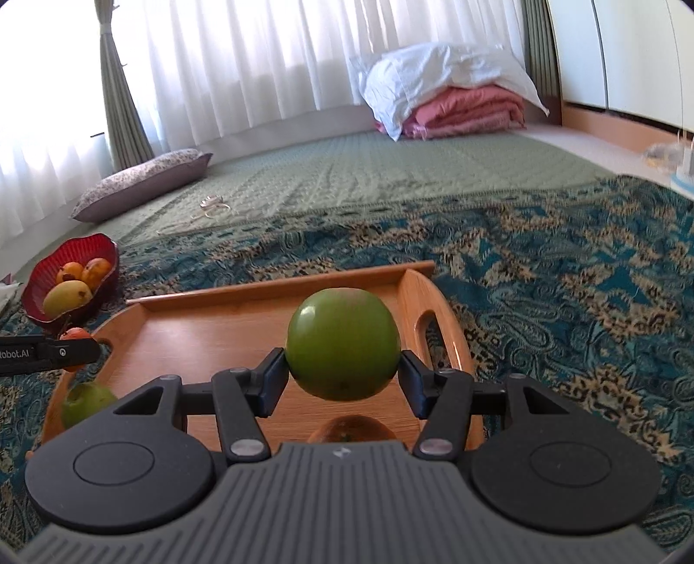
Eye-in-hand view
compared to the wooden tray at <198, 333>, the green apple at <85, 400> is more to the left in this shot.
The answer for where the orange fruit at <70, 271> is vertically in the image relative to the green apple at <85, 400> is up.
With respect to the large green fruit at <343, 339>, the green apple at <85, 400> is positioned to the left in the frame.
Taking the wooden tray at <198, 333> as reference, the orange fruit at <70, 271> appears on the left side in the photo.
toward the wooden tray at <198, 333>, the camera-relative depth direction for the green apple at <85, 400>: farther
